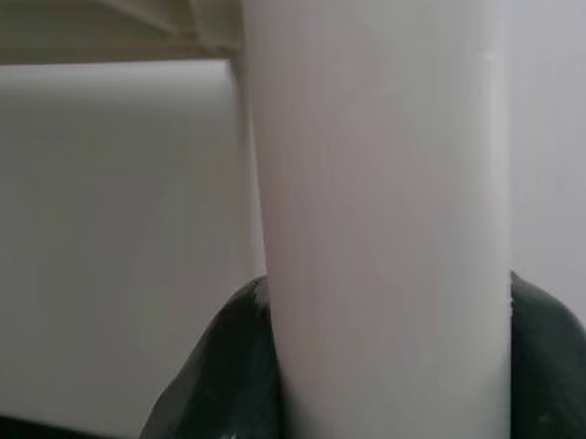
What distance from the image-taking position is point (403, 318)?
61 millimetres

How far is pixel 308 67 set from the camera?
6.3 cm

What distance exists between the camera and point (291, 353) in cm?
6.5

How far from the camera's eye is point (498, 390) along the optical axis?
0.210 feet

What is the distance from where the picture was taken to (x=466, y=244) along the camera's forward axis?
62mm

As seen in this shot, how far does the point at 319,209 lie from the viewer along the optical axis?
2.48 inches

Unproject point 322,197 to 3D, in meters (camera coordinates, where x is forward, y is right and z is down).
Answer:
(0.063, 0.004, -0.003)

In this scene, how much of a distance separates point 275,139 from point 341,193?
0.011 meters

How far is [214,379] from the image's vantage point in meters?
0.062

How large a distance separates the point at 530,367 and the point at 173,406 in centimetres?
4.4

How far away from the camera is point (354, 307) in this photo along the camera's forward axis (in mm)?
62

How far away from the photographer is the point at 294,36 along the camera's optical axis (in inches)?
2.48

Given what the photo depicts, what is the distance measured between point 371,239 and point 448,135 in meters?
0.015

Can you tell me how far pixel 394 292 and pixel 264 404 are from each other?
0.021 m

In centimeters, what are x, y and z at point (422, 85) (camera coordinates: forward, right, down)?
(6.0, 1.5, -1.6)

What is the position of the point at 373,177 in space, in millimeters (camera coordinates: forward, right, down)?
(61, 10, -5)
